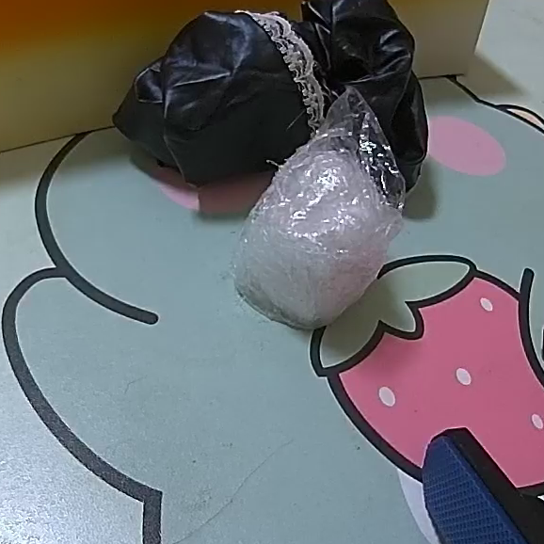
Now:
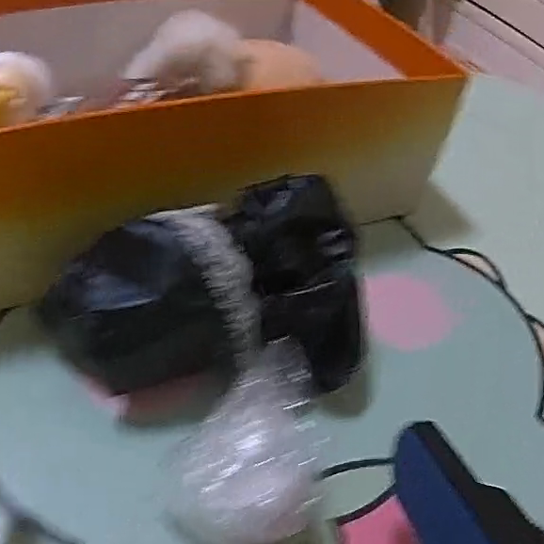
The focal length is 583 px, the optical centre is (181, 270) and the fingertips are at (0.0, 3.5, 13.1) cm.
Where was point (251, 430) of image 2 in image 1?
[325, 168]
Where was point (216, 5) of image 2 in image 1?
out of view
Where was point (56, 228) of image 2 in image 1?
[132, 44]
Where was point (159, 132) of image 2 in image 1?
out of view
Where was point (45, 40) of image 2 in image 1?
out of view
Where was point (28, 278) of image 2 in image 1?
[105, 97]
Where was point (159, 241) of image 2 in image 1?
[234, 24]
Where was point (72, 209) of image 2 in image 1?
[149, 25]
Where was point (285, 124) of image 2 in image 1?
out of view
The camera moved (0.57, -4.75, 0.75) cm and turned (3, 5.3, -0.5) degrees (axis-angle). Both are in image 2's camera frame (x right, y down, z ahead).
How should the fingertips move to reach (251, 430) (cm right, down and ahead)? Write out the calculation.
Match in image 1: (325, 168)
Lens distortion: small
Without the rotation = (325, 168) rotated by (-3, -5.3, 0.5) degrees = (269, 202)
Disparity in y = 202 - 430 = -228 px
Pixels from centre = 202 - 270 = -68 px
Depth = (focal length * move down - pixels from centre * move ahead) / disparity = (583 * (-4.75) - (-68) * 0.75) / (-228) = (-2769.25 - (-51)) / (-228) = -2718.25 / (-228) = 11.9 cm
Right of the camera ≈ 1.5 cm
Down from the camera ≈ 3.4 cm
Offset = (right, down, depth) - fingertips = (1.5, 3.4, 11.9) - (0.0, 3.5, 13.1) = (1.5, -0.1, -1.2) cm
Between the fingers? yes
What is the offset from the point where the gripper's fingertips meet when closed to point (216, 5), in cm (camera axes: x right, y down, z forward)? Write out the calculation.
Match in image 1: out of view, so can't triangulate
Depth ≈ 25.9 cm
Right of the camera ≈ 1.7 cm
Down from the camera ≈ -12.7 cm
Offset = (right, down, depth) - fingertips = (1.7, -12.7, 25.9) - (0.0, 3.5, 13.1) = (1.7, -16.2, 12.8) cm
Between the fingers? no
